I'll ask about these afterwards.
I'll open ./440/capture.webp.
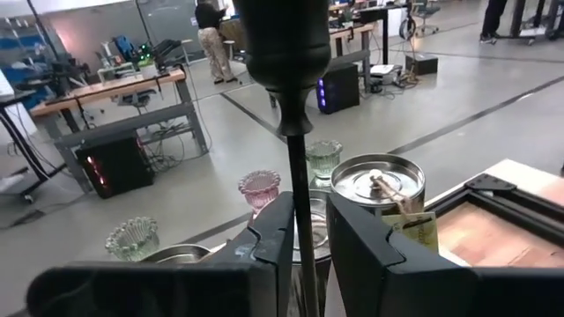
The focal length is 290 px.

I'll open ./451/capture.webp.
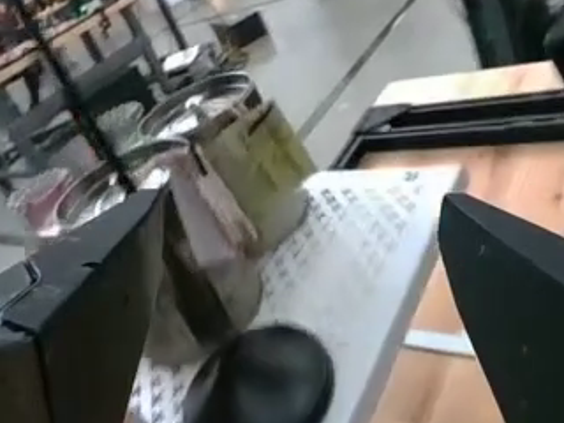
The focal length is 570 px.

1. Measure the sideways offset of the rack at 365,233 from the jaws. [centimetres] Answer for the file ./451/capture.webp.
right: 5.6
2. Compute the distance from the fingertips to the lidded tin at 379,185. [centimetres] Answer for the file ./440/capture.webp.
14.3
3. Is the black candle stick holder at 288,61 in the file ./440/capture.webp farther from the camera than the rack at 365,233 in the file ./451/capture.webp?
No
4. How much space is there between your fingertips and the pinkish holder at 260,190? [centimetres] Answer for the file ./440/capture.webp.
15.2
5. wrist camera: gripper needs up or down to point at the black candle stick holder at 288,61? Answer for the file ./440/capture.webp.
up
